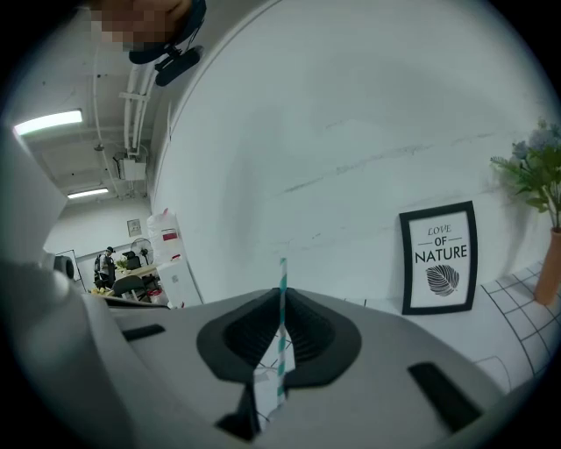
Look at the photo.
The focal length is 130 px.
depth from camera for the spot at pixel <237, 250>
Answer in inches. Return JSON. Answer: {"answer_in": 20.7}
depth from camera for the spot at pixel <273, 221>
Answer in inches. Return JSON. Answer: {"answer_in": 15.4}
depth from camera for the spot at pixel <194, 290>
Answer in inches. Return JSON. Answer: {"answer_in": 43.9}
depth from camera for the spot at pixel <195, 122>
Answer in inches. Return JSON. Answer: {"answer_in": 23.9}
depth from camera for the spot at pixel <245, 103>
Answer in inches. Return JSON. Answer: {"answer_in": 14.6}
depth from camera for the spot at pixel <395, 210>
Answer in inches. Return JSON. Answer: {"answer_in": 8.3}
